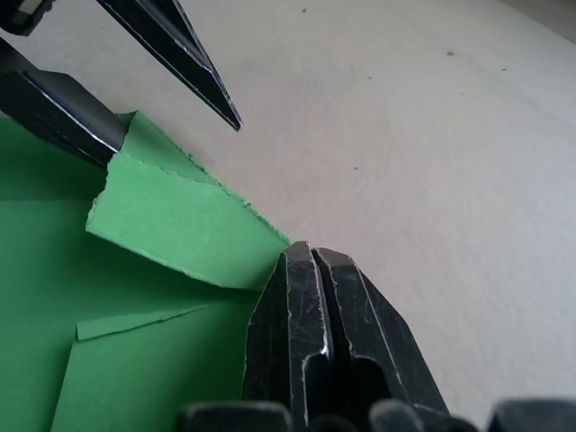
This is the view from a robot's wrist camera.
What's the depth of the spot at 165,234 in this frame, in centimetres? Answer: 9.8 cm
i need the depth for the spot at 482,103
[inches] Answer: 5.8 in
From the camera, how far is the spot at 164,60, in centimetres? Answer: 10.6 cm
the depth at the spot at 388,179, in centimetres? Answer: 12.6 cm
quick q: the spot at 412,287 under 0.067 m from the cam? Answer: no
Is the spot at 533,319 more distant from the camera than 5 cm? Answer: yes
